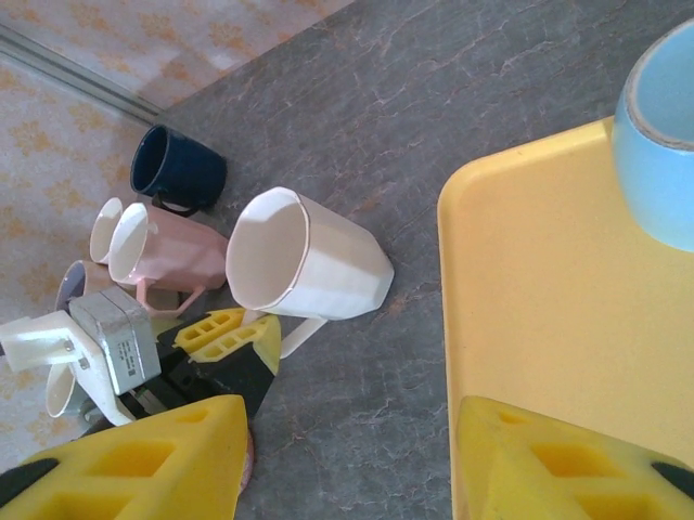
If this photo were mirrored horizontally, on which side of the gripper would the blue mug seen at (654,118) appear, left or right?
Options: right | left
left
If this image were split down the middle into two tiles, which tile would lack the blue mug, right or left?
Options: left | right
left
